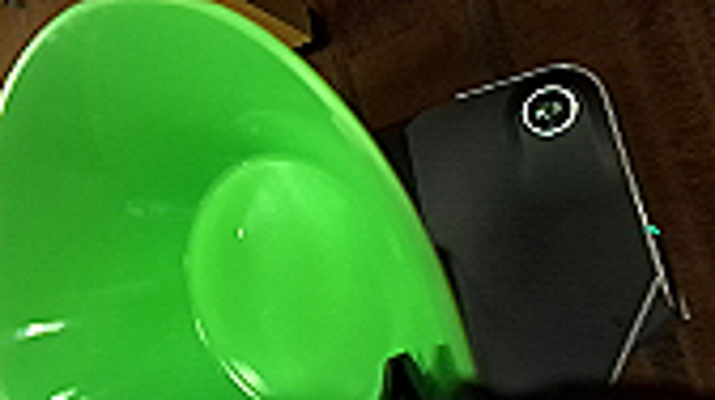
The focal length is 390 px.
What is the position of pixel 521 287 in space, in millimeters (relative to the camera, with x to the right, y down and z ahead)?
(185, 98, 432)

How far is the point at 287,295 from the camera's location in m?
0.166

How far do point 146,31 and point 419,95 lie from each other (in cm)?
72.5

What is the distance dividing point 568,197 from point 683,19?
0.425 m

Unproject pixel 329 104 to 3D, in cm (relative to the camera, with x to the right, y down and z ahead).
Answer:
(-0.7, -2.5, 10.1)

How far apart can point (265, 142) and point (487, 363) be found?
1.328 ft

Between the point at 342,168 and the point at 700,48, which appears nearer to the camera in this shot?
the point at 342,168

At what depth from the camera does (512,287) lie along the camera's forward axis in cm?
43.7

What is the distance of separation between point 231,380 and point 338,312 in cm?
6.7

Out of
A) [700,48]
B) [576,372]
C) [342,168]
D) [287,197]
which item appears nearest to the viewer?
[342,168]

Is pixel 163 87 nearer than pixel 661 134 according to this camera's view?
Yes

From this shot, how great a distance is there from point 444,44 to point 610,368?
0.621 metres

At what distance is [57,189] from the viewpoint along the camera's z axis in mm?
157

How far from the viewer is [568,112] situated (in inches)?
16.31

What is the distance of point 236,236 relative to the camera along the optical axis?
0.574 feet

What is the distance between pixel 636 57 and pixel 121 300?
30.14 inches

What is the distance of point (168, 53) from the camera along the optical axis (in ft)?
0.419

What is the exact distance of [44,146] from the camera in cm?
14.8

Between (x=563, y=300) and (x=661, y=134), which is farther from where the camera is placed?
(x=661, y=134)

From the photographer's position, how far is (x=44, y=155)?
14.9 cm

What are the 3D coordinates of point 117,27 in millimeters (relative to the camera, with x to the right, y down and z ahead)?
(-76, -55, 122)

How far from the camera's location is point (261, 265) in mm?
170

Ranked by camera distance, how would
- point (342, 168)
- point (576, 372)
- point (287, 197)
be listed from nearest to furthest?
1. point (342, 168)
2. point (287, 197)
3. point (576, 372)
